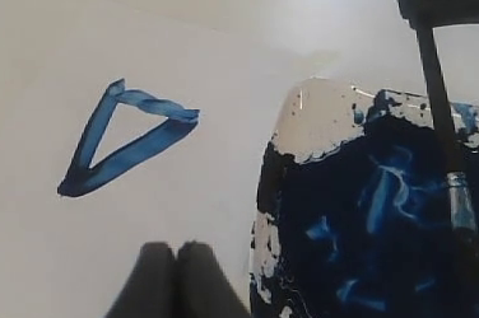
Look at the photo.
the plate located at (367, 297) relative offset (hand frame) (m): right 0.125; down 0.170; forward 0.231
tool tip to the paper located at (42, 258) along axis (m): 0.260
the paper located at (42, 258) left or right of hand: left
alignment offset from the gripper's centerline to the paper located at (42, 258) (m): left 0.084; down 0.161
